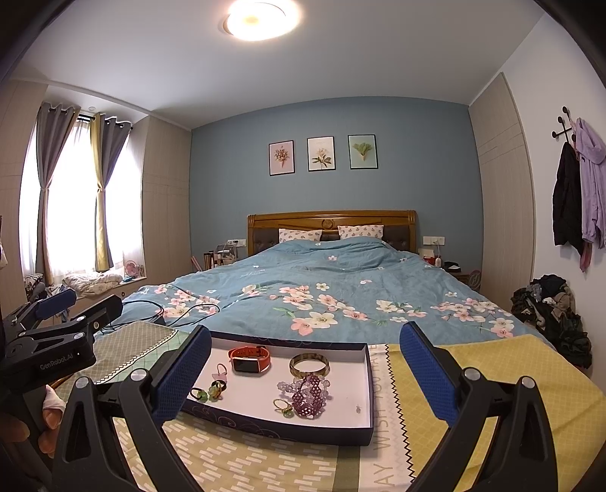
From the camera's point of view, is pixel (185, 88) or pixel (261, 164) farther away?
pixel (261, 164)

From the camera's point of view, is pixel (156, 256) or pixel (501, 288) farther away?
pixel (156, 256)

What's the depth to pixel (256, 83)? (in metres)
1.81 m

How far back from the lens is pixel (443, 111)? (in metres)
1.90 m

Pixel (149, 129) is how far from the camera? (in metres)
1.92 m

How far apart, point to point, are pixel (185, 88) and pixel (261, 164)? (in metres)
1.28 m

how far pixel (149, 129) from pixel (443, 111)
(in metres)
3.39 m

